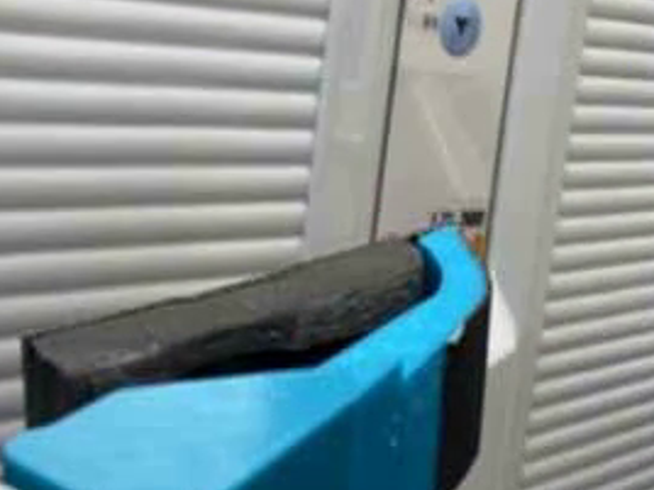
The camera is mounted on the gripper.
Which one is deeper in the image, the spot at pixel [611, 125] or the spot at pixel [74, 215]? spot at pixel [611, 125]
Figure out the depth difference between the spot at pixel [296, 210] and the closer spot at pixel [74, 101]
[inches] Number only. 1.4
Which would the camera see as farther away: the spot at pixel [420, 1] or the spot at pixel [206, 45]? spot at pixel [420, 1]
